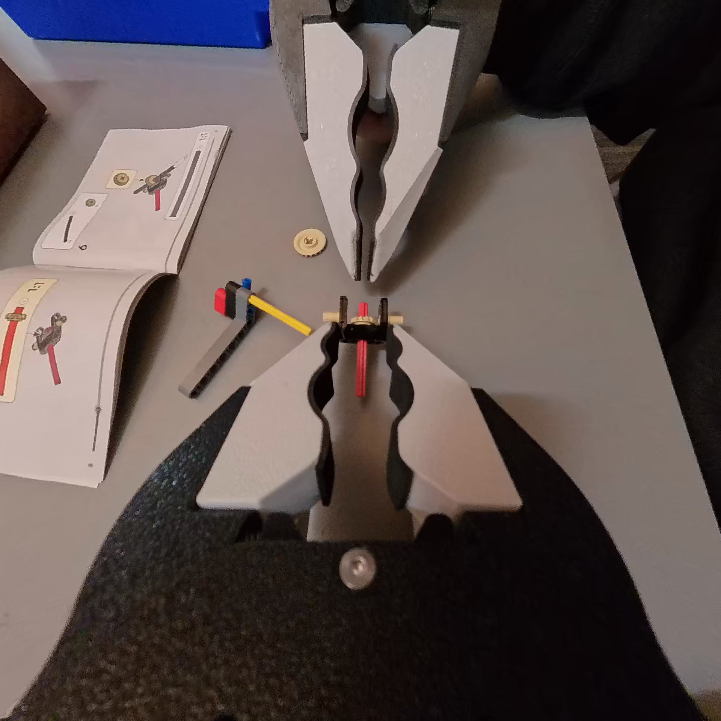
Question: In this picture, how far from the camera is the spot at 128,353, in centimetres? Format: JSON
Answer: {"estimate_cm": 18}

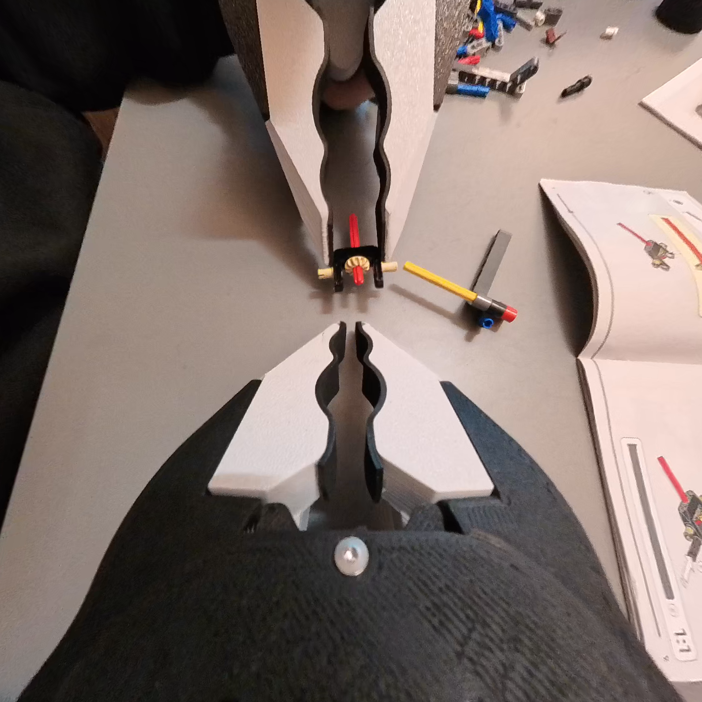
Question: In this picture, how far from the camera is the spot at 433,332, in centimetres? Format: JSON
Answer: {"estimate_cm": 16}

